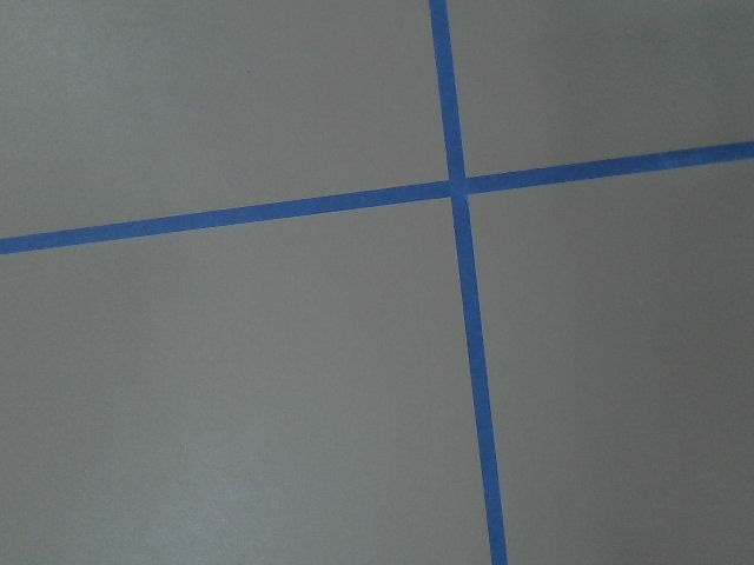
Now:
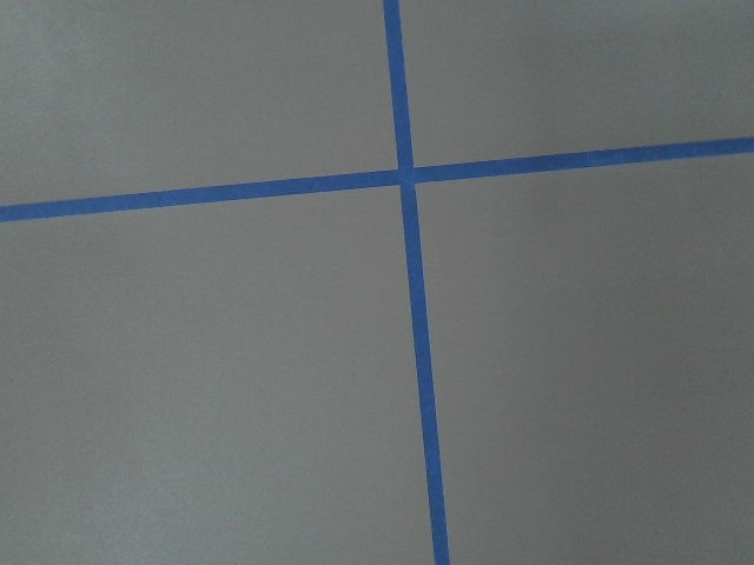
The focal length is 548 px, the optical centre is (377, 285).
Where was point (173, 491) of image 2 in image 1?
[229, 512]
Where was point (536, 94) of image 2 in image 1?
[598, 92]
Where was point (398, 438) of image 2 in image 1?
[455, 460]
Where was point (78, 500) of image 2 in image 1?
[137, 521]
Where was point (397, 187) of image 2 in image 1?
[448, 199]
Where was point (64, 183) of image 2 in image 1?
[108, 206]
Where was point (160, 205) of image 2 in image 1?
[204, 226]
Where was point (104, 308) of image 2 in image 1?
[153, 332]
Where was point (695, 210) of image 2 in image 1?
out of view
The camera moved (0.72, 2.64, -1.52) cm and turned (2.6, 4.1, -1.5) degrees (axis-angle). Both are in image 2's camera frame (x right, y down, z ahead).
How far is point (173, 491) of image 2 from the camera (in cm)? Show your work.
Match in image 1: (229, 512)
Lens distortion: small
Without the rotation = (229, 512) rotated by (-2.6, -4.1, 1.5) degrees = (176, 543)
Shift in y = 543 − 491 = 52 px
Pixels from centre = 543 − 285 = 258 px
Depth = (focal length × move down − pixels from centre × move ahead) / shift = (548 × 2.64 − 258 × (-1.52)) / 52 = (1446.72 − (-392.16)) / 52 = 1838.88 / 52 = 35.4 cm
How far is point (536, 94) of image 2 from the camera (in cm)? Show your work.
Match in image 1: (598, 92)
Lens distortion: small
Without the rotation = (598, 92) rotated by (-2.6, -4.1, 1.5) degrees = (555, 129)
Shift in y = 129 − 94 = 35 px
Pixels from centre = 129 − 285 = -156 px
Depth = (focal length × move down − pixels from centre × move ahead) / shift = (548 × 2.64 − (-156) × (-1.52)) / 35 = (1446.72 − 237.12) / 35 = 1209.6 / 35 = 34.6 cm
